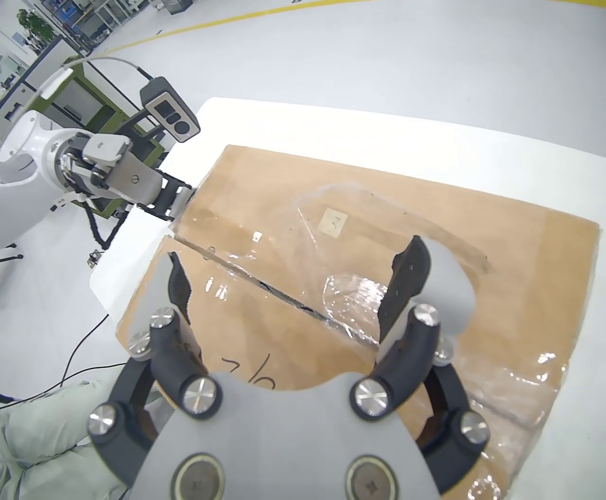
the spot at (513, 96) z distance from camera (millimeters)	934
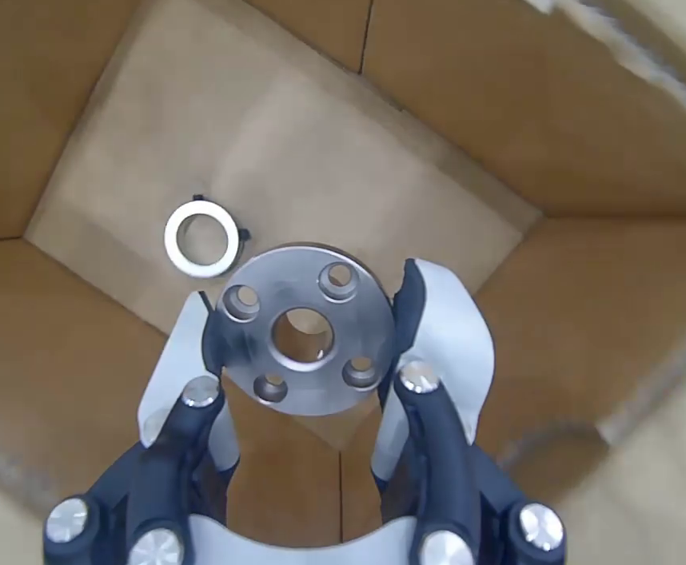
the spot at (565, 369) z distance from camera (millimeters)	151
